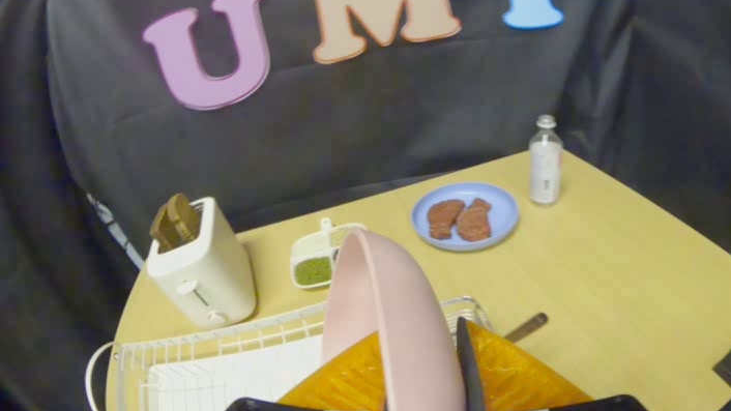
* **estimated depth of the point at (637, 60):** 28.9 in
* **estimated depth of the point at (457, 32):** 28.5 in
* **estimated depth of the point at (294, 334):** 18.7 in
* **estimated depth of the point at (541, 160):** 22.0 in
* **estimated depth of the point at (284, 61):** 27.8 in
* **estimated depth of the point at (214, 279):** 18.0 in
